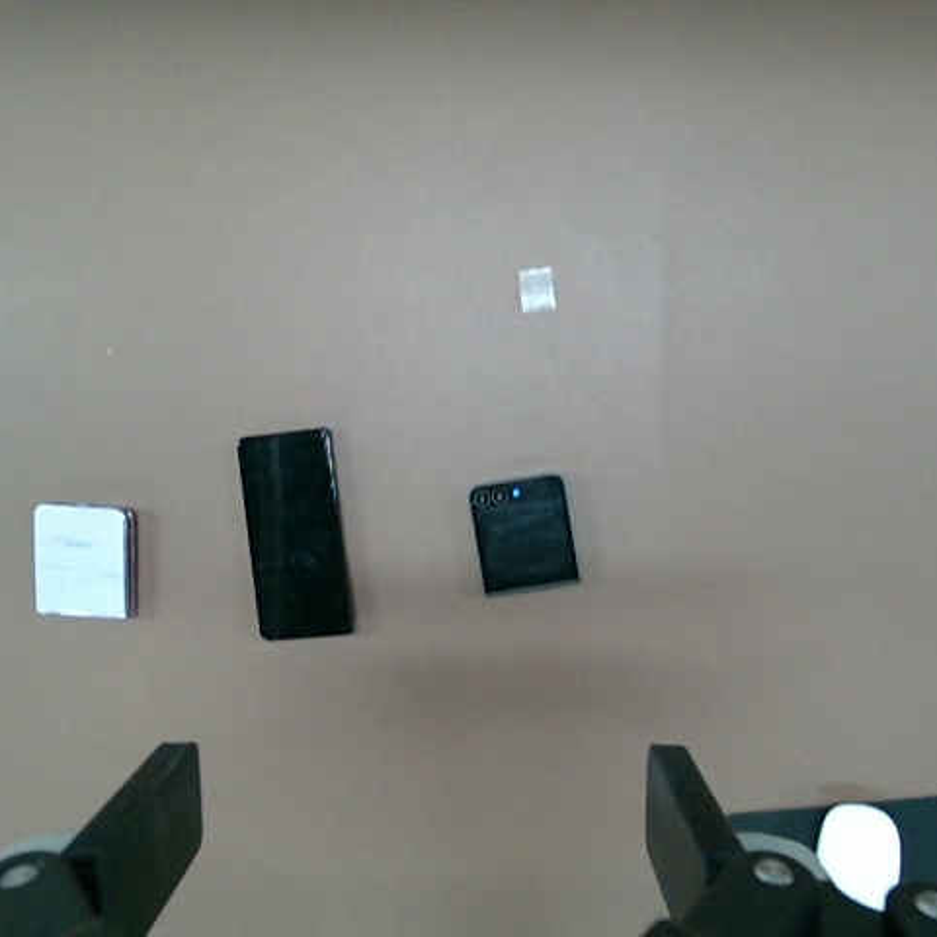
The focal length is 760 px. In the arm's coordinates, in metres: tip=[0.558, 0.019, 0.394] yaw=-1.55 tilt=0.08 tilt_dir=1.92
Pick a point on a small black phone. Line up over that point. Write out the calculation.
Small black phone: pixel (291, 498)
Where the gripper would land: (500, 499)
Gap right in the image ≈ -0.156 m
Gap up in the image ≈ 0.002 m
Image right, in the arm's axes = (cos(yaw), sin(yaw)) = (cos(-1.55), sin(-1.55)) = (0.021, -1.000)
Image up, in the arm's axes = (-sin(yaw), cos(yaw)) = (1.000, 0.021)
Move = gap right × image right + gap up × image up = -0.156 × (0.021, -1.000) + 0.002 × (1.000, 0.021) = (-0.001, 0.156) m
Goal = tip + move = (0.558, 0.019) + (-0.001, 0.156) = (0.557, 0.175) m
Distance to move = √((-0.001)² + 0.156²) = 0.156 m
Lined up before moving (within 0.02 m)? 0.156 ≥ 0.02, so no
